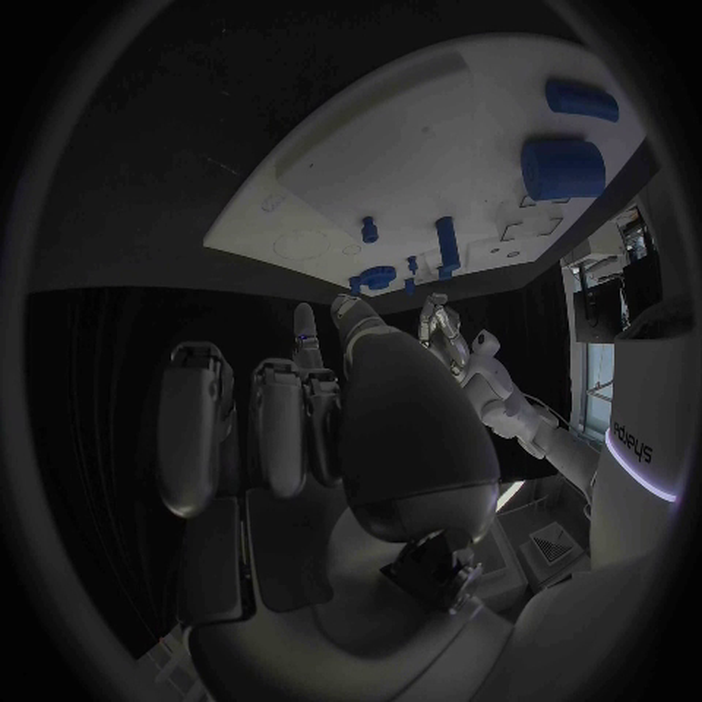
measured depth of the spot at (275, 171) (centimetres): 9.4
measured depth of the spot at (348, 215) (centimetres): 13.9
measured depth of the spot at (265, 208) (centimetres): 13.1
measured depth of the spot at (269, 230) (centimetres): 16.0
